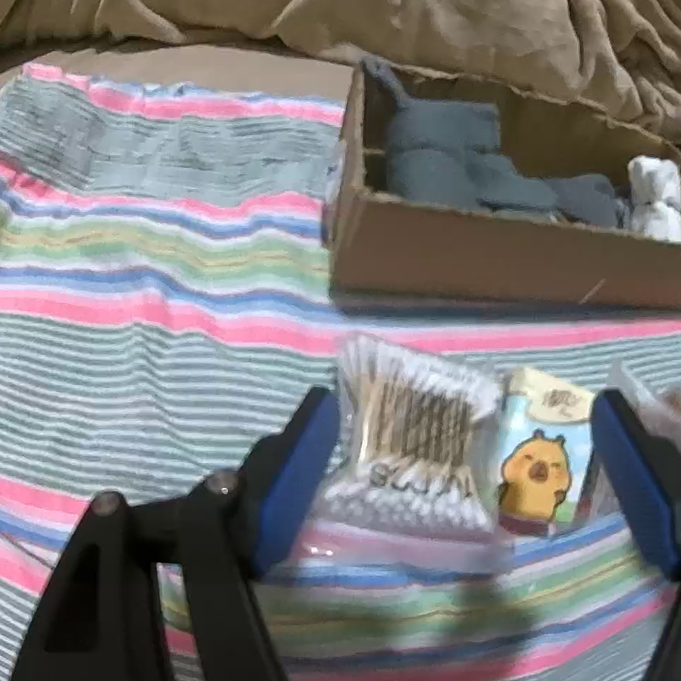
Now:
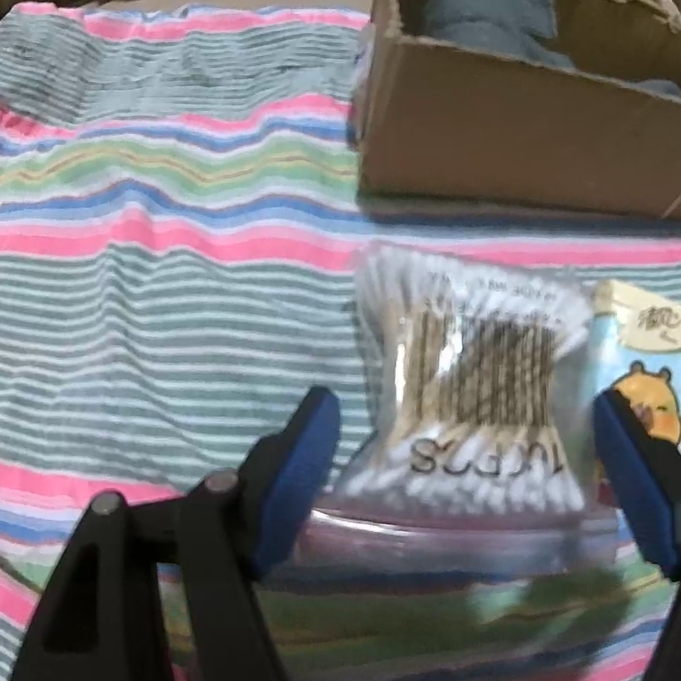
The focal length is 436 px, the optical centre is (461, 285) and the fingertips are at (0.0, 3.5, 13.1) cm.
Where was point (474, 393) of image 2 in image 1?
[415, 439]
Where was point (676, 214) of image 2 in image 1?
[592, 301]
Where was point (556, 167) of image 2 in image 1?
[485, 275]
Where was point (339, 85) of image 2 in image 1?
[314, 184]
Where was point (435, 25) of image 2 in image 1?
[395, 149]
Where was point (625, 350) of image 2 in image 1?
[530, 420]
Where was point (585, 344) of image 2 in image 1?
[494, 415]
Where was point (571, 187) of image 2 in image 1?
[498, 287]
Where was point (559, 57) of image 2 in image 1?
[502, 160]
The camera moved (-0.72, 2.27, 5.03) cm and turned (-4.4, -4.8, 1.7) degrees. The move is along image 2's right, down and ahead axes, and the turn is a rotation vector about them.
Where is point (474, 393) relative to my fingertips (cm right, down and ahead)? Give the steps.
Same point in image 1: (415, 439)
Lens distortion: too large to triangulate
Depth: about 9.9 cm
Right of the camera = (x - centre x) * depth / focal length = (474 - 461) * 9.9 / 436 = 0.3 cm
Down from the camera = (y - centre y) * depth / focal length = (393 - 285) * 9.9 / 436 = 2.5 cm
From the fingertips = (right, down, depth) - fingertips = (0.3, 2.5, 9.9) - (0.0, 3.5, 13.1) = (0.3, -1.0, -3.2) cm
Is that point where the fingertips would close? maybe
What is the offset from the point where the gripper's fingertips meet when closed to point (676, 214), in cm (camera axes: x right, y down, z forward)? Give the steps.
Same point in image 1: (592, 301)
Lens distortion: too large to triangulate
Depth: about 19.7 cm
Right of the camera: about 10.8 cm
Down from the camera: about -3.5 cm
From the fingertips = (right, down, depth) - fingertips = (10.8, -3.5, 19.7) - (0.0, 3.5, 13.1) = (10.8, -7.0, 6.6) cm
Is that point where the fingertips would close? no
